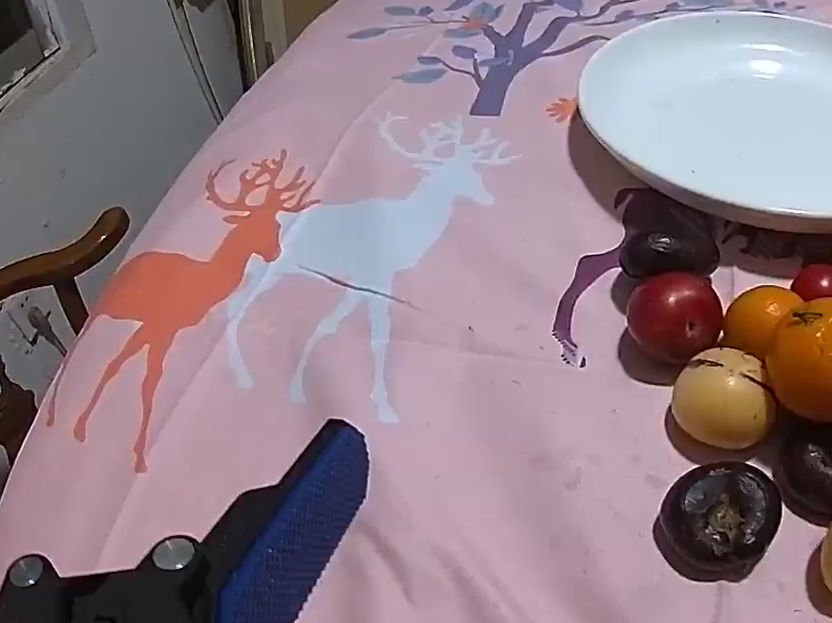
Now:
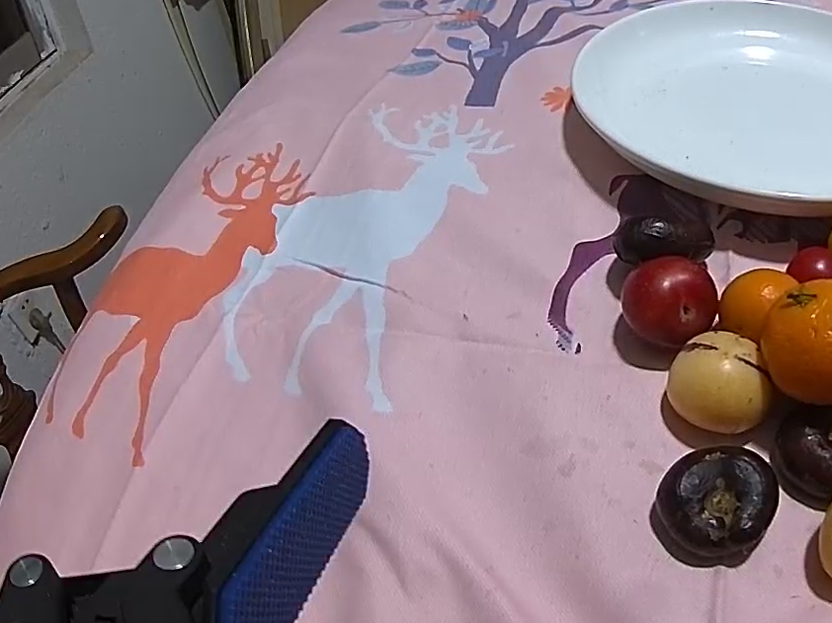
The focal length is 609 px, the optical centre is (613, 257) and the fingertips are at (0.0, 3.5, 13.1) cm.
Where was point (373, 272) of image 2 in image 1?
[378, 282]
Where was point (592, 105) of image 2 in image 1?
[598, 117]
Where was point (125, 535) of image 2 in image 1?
[127, 538]
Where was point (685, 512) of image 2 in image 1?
[690, 527]
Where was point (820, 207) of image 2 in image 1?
[825, 224]
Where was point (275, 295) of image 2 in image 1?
[279, 303]
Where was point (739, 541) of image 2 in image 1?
[743, 556]
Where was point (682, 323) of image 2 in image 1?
[687, 339]
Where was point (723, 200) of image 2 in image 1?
[729, 216]
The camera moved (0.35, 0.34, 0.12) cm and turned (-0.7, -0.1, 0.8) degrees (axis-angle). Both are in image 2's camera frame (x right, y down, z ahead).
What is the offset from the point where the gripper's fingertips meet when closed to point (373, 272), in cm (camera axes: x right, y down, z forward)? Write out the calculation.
Match in image 1: (378, 282)
Lens distortion: small
Without the rotation = (378, 282) rotated by (0.7, 0.1, -0.8) degrees = (380, 278)
Parallax in x = 380 - 373 = 7 px, too small to triangulate
Estimated depth: about 29.4 cm
Right of the camera: about -12.3 cm
Down from the camera: about 0.8 cm
From the fingertips = (right, down, depth) - fingertips = (-12.3, 0.8, 29.4) - (0.0, 3.5, 13.1) = (-12.3, -2.7, 16.3) cm
Between the fingers? no
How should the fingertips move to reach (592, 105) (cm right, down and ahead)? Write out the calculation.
Match in image 1: (598, 117)
Lens distortion: small
Without the rotation = (598, 117) rotated by (0.7, 0.1, -0.8) degrees = (597, 109)
Parallax in x = 597 - 592 = 5 px, too small to triangulate
Estimated depth: about 35.1 cm
Right of the camera: about -1.2 cm
Down from the camera: about -9.0 cm
From the fingertips = (right, down, depth) - fingertips = (-1.2, -9.0, 35.1) - (0.0, 3.5, 13.1) = (-1.2, -12.5, 22.0) cm
Between the fingers? no
